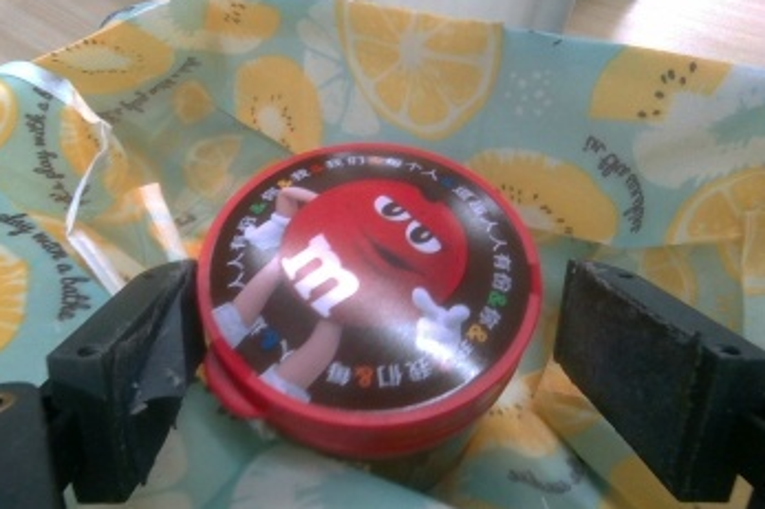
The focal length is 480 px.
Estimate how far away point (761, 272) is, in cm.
13.1
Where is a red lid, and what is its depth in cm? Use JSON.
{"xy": [371, 280], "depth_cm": 9.7}
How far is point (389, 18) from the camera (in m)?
0.126
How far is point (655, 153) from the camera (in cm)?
11.2
